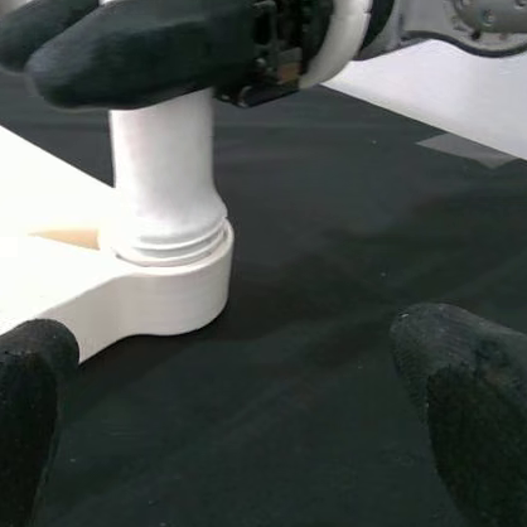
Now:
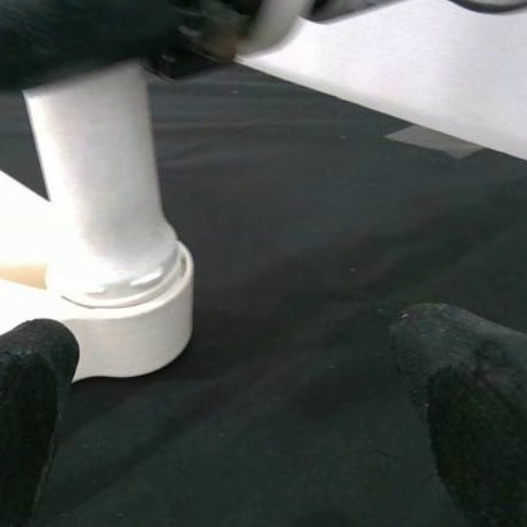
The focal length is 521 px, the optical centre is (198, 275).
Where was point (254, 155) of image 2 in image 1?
[288, 152]
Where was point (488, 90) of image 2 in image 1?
[522, 101]
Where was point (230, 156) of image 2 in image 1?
[265, 152]
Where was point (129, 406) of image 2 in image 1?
[166, 362]
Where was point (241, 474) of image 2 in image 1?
[271, 428]
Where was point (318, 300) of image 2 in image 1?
[348, 283]
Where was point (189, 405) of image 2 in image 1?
[223, 365]
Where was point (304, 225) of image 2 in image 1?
[336, 216]
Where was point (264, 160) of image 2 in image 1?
[298, 157]
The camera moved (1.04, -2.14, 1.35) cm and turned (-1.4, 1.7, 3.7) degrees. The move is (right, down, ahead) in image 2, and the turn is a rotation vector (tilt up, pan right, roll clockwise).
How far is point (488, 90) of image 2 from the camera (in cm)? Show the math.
In image 1: (522, 101)
Lens distortion: small
With the camera's turn undone = (522, 101) rotated by (1.4, -1.7, -3.7) degrees = (492, 70)
Parallax in y = 70 - 90 = -20 px
Pixels from centre = 70 - 275 = -205 px
Depth = (focal length * move down - pixels from centre * move ahead) / parallax = (521 * (-2.14) - (-205) * 1.35) / (-20) = (-1114.94 - (-276.75)) / (-20) = -838.19 / (-20) = 41.9 cm
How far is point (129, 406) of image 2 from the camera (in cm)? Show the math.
In image 1: (166, 362)
Lens distortion: small
With the camera's turn undone = (166, 362) rotated by (1.4, -1.7, -3.7) degrees = (156, 352)
Parallax in y = 352 - 406 = -54 px
Pixels from centre = 352 - 275 = 77 px
Depth = (focal length * move down - pixels from centre * move ahead) / parallax = (521 * (-2.14) - 77 * 1.35) / (-54) = (-1114.94 - 103.95) / (-54) = -1218.89 / (-54) = 22.6 cm
